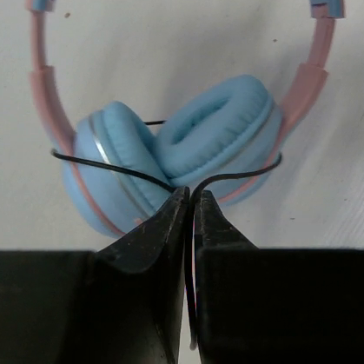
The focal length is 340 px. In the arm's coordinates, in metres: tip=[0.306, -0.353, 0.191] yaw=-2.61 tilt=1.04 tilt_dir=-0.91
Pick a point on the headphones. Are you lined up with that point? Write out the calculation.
Headphones: pixel (216, 128)
Going straight down, the gripper lands at: (243, 202)
Offset right in the picture ~ -0.003 m
Offset up in the picture ~ 0.045 m
Picture right, in the arm's axes = (cos(yaw), sin(yaw)) = (cos(-2.61), sin(-2.61)) = (-0.862, -0.507)
Picture up, in the arm's axes = (-sin(yaw), cos(yaw)) = (0.507, -0.862)
Move = offset right * picture right + offset up * picture up = -0.003 * (-0.862, -0.507) + 0.045 * (0.507, -0.862) = (0.025, -0.037) m
Goal = tip + move = (0.306, -0.353) + (0.025, -0.037) = (0.331, -0.390) m
Distance to move = sqrt(0.025**2 + (-0.037)**2) = 0.045 m
Lined up (within 0.02 m)? 0.045 >= 0.02, so no
